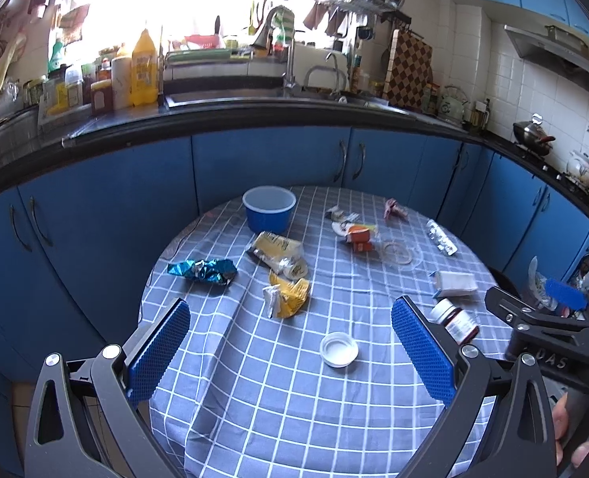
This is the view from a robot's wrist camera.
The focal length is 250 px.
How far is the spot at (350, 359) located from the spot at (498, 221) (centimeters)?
around 139.3 cm

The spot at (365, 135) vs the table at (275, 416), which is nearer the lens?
the table at (275, 416)

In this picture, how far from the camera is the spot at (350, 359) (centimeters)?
around 23.0 cm

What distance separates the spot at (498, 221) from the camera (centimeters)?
around 104.2 cm

